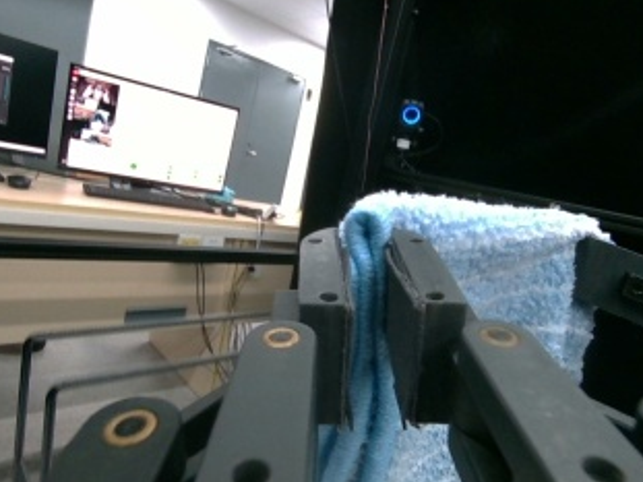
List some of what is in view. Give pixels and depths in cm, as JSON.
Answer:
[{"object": "cloth", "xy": [371, 305], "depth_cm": 10.1}]

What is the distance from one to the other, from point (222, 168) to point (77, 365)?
3.224 feet

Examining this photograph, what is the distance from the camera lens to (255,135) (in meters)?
5.048

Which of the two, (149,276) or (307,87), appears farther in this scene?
(307,87)

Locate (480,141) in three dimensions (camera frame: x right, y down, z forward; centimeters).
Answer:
(46.1, -28.8, 130.9)

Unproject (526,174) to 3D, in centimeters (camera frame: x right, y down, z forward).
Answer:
(54.8, -17.8, 121.0)

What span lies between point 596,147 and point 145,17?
4051mm

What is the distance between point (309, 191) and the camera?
4.768 feet

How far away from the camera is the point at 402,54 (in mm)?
1410

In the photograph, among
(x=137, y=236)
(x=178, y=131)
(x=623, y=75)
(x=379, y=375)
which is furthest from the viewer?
(x=178, y=131)

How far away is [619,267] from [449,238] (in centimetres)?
7.4

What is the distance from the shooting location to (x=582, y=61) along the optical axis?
1106mm

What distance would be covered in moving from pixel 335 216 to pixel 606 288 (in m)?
1.352

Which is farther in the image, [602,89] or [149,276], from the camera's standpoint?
[149,276]

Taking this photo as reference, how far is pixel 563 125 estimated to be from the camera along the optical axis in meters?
1.140

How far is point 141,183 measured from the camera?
66.04 inches

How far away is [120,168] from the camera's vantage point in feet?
5.311

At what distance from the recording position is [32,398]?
4.979ft
